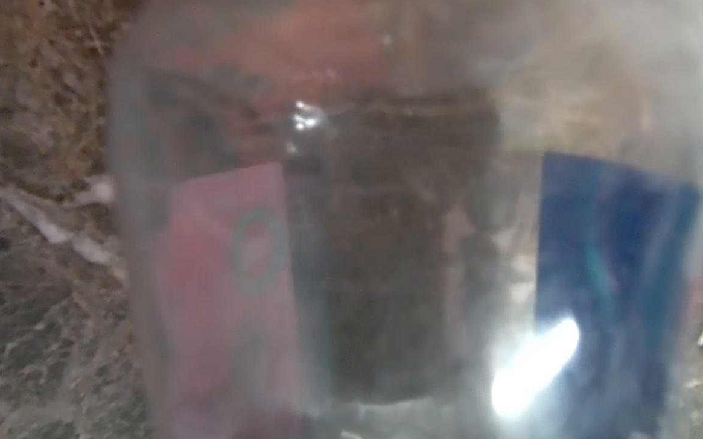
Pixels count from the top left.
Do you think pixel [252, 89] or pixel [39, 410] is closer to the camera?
Pixel [252, 89].
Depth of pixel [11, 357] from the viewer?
4.5 in.
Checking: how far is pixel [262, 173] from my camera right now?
3.9 in.
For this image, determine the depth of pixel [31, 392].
4.5 in.
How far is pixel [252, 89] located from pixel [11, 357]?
3.4 in.
